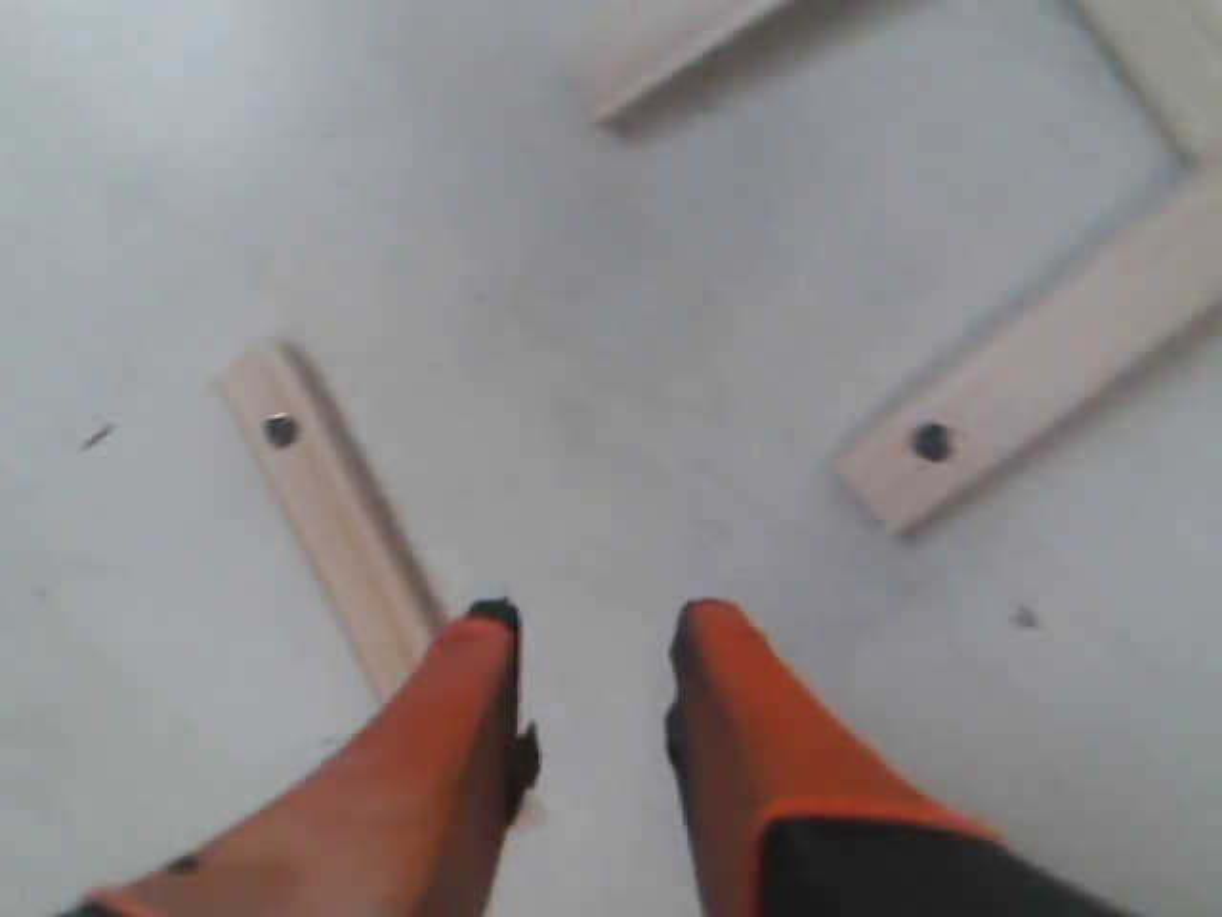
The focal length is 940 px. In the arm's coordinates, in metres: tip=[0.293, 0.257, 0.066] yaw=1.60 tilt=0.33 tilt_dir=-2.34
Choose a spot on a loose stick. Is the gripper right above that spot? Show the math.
Loose stick: at (327, 505)
Going straight down, the gripper lands at: (686, 527)
Offset right in the image ≈ -0.081 m
Offset up in the image ≈ -0.001 m
Image right, in the arm's axes = (cos(yaw), sin(yaw)) = (cos(1.60), sin(1.60)) = (-0.029, 1.000)
Image up, in the arm's axes = (-sin(yaw), cos(yaw)) = (-1.000, -0.029)
Move = offset right · image right + offset up · image up = -0.081 · (-0.029, 1.000) + (-0.001) · (-1.000, -0.029) = (0.003, -0.081) m
New position = tip + move = (0.293, 0.257) + (0.003, -0.081) = (0.296, 0.176) m
Length of the move = √(0.003² + (-0.081)²) = 0.081 m
Lined up (within 0.02 m)? 0.081 ≥ 0.02, so no
